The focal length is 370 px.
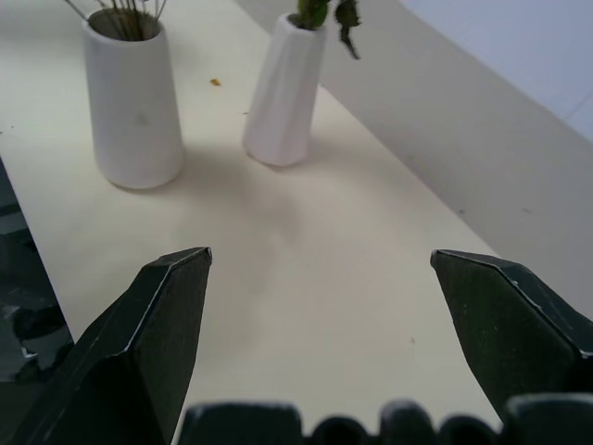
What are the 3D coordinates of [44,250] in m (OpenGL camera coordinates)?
(-0.203, -0.023, -0.297)

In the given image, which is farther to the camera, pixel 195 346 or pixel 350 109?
pixel 350 109

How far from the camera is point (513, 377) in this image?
69 millimetres

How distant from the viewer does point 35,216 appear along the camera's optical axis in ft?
1.027

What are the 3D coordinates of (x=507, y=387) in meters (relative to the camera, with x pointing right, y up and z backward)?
(0.042, -0.033, -0.071)

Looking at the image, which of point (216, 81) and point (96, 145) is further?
point (216, 81)

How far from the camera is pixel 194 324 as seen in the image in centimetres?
8.8

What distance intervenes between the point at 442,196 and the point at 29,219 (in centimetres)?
45.5

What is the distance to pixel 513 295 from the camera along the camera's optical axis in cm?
7.0

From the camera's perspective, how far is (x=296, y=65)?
34.0 centimetres

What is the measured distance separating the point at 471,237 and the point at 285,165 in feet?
0.793

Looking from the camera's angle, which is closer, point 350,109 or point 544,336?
point 544,336

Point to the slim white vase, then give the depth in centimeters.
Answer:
(283, 90), 35.6 centimeters

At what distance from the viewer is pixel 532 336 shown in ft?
0.213

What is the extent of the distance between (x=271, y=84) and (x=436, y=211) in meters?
0.257

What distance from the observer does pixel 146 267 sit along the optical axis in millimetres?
77

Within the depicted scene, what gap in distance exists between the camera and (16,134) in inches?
14.15

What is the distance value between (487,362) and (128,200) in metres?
0.337
